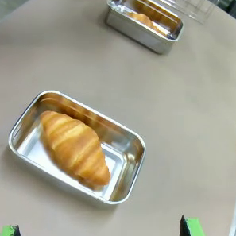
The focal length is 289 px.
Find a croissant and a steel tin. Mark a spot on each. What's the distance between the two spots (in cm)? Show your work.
Croissant: at (73, 147), depth ≈ 41.5 cm
Steel tin: at (62, 175), depth ≈ 42.9 cm
Gap across the image ≈ 4.7 cm
Depth gap = 42.9 - 41.5 = 1.4 cm
Distance = sqrt(gap across the image^2 + depth gap^2) = sqrt(4.7^2 + 1.4^2) = 4.9 cm
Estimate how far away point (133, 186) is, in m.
0.460
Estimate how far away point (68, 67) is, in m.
0.541
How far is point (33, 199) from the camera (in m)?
0.401
